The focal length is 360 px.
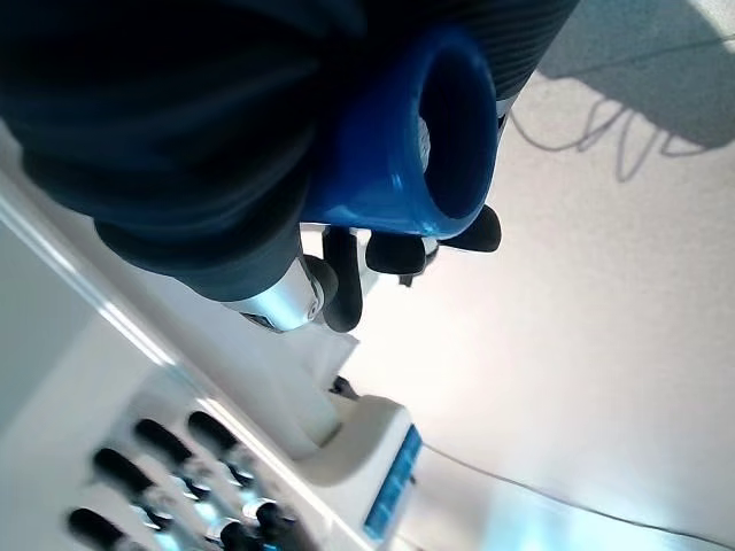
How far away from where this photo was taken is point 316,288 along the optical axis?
0.11 meters

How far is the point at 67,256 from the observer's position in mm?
147

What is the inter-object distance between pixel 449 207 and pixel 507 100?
0.04 m

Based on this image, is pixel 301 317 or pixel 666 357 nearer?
pixel 301 317

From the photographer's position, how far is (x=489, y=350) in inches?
31.40

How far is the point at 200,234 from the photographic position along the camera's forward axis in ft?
0.18

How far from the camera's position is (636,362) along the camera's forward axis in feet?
2.14

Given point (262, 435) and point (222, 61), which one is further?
point (262, 435)

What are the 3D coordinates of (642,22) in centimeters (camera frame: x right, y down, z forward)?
(31.9, -29.7, 39.3)

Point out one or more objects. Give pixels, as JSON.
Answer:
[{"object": "blue grip", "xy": [441, 132]}]

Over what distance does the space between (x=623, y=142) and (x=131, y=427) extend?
608 mm

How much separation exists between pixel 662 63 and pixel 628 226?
8.49 inches

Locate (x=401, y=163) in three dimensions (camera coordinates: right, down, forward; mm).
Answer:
(10, -25, 69)

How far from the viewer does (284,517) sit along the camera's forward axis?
0.21 metres

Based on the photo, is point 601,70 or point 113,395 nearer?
point 113,395

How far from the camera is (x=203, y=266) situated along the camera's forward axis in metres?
0.06

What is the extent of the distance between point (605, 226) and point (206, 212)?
652 mm

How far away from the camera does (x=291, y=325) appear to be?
4.07 inches
